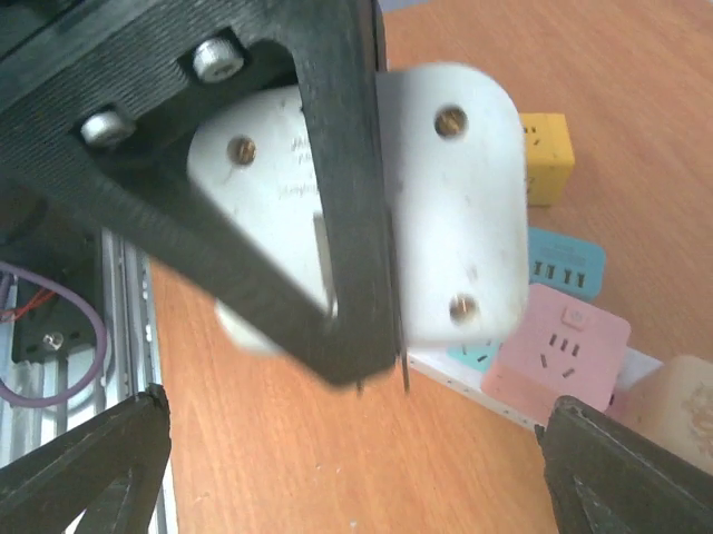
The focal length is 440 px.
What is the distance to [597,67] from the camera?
0.486m

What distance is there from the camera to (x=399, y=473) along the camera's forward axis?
0.296 meters

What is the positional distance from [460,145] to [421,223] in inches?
0.62

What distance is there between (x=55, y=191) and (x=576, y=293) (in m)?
0.330

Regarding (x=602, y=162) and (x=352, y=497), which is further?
(x=602, y=162)

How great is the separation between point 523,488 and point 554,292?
134 mm

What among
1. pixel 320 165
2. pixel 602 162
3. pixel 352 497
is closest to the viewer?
pixel 320 165

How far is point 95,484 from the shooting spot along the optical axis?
0.069 metres

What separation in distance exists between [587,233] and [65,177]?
0.398 m

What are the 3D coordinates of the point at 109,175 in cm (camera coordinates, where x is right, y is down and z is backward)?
(-3.9, -1.4, -7.0)

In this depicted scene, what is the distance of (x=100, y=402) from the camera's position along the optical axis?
33.4cm

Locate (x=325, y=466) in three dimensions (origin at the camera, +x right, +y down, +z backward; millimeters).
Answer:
(-19, 140, -301)

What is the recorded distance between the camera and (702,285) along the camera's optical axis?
1.139 feet

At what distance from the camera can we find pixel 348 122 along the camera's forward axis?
66 millimetres

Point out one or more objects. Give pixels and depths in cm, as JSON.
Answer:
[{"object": "table", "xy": [668, 135], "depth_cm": 42.9}, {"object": "pink-and-teal socket strip", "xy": [563, 350], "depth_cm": 24.1}, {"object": "rounded white plug", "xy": [457, 200], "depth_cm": 8.1}]

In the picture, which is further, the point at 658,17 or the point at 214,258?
the point at 658,17

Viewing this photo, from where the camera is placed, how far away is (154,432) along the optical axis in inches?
3.46

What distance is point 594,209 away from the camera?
0.390 meters
